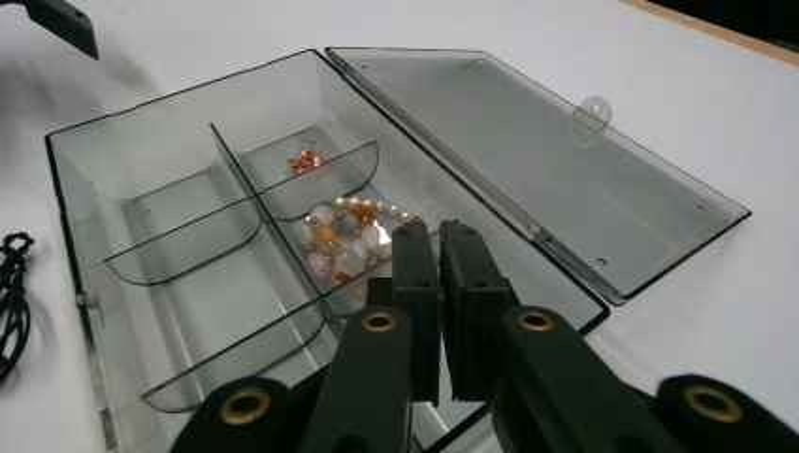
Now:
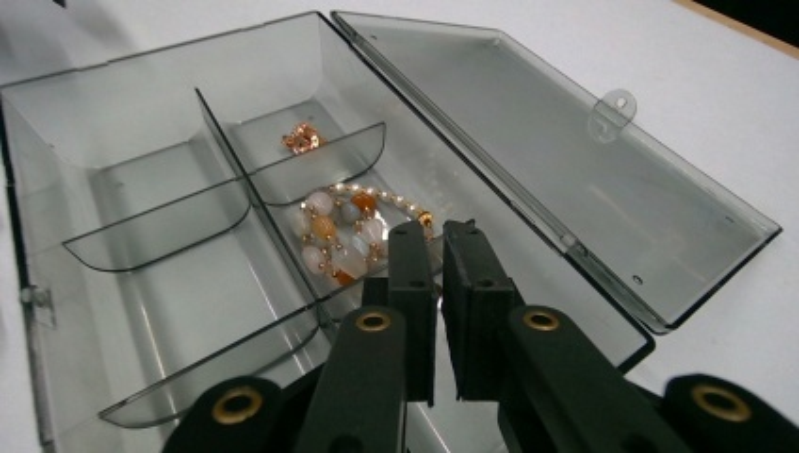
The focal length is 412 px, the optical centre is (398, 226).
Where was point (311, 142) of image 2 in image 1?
[314, 163]
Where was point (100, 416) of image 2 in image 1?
[142, 398]
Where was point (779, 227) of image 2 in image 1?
[748, 211]
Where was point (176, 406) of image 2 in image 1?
[203, 393]
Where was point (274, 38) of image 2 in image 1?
[276, 75]
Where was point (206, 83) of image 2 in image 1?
[220, 119]
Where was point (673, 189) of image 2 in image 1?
[649, 184]
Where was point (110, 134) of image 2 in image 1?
[138, 168]
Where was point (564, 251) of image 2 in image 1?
[531, 239]
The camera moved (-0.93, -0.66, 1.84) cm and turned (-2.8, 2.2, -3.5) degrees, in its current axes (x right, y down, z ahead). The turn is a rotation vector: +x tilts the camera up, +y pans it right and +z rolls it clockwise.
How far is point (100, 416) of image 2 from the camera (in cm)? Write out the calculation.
In image 1: (142, 398)
Lens distortion: small
With the camera's turn undone = (142, 398) rotated by (2.8, -2.2, 3.5) degrees = (115, 362)
Parallax in y = 362 - 416 = -54 px
Pixels from centre = 362 - 226 = 136 px
Depth = (focal length · move down - pixels from centre · move ahead) / parallax = (412 · (-0.66) - 136 · 1.84) / (-54) = (-271.92 - 250.24) / (-54) = -522.16 / (-54) = 9.7 cm
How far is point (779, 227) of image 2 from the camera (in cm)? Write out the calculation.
In image 1: (748, 211)
Lens distortion: small
With the camera's turn undone = (748, 211) rotated by (2.8, -2.2, 3.5) degrees = (723, 212)
Parallax in x = 723 - 779 = -56 px
Pixels from centre = 723 - 398 = 325 px
Depth = (focal length · move right - pixels from centre · move ahead) / parallax = (412 · (-0.93) - 325 · 1.84) / (-56) = (-383.16 - 598) / (-56) = -981.16 / (-56) = 17.5 cm
